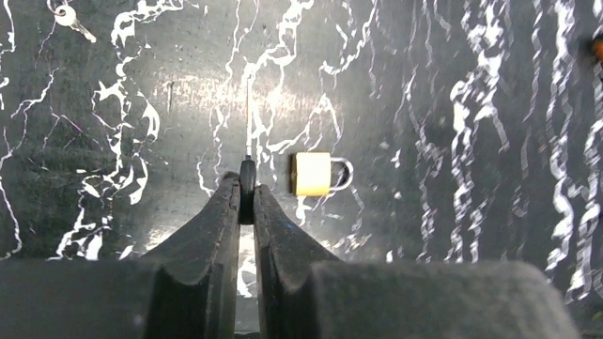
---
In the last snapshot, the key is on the left.
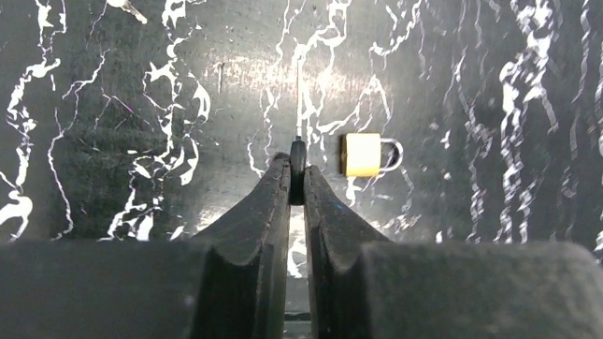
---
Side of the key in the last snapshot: left.
